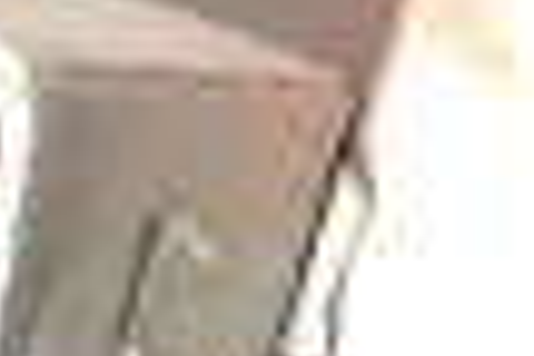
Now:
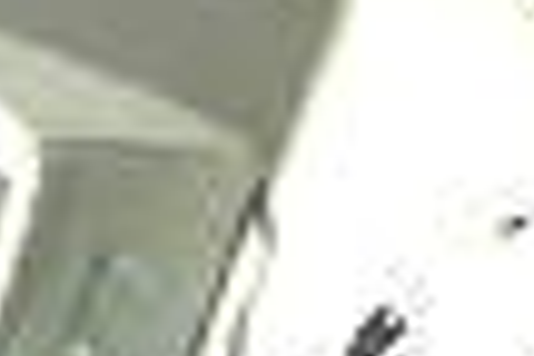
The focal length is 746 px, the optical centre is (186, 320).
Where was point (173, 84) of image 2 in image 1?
[237, 9]
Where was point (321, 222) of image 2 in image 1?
[425, 161]
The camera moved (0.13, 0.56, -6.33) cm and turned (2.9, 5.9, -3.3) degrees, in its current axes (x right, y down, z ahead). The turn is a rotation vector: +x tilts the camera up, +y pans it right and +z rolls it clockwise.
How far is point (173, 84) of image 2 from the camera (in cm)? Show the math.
Match in image 1: (237, 9)
Lens distortion: too large to triangulate
Depth by eye ≈ 34.0 cm
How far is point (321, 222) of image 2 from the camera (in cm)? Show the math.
Match in image 1: (425, 161)
Lens distortion: too large to triangulate
Depth by eye ≈ 31.8 cm
